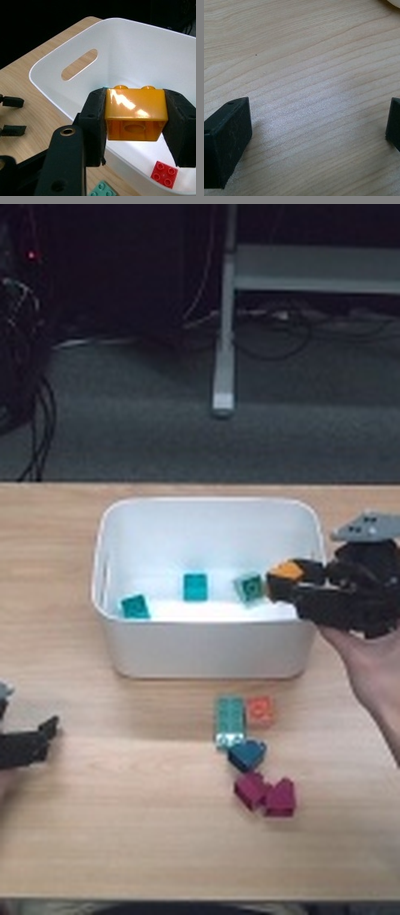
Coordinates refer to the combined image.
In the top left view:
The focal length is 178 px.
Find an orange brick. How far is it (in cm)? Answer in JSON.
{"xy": [135, 114], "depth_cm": 9.3}
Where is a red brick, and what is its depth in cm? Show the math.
Position in the image: (163, 173)
Opposite edges: (152, 170), (174, 179)
Apparent size = sqrt((174 - 152)^2 + (179 - 170)^2) = 24 px
Actual size ≈ 3.1 cm
Distance from the camera = focal length * actual size / apparent size = 178 * 3.1 / 24 = 23.0 cm
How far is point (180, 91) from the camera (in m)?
0.309
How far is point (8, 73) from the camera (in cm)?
50.7
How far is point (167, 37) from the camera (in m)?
0.258
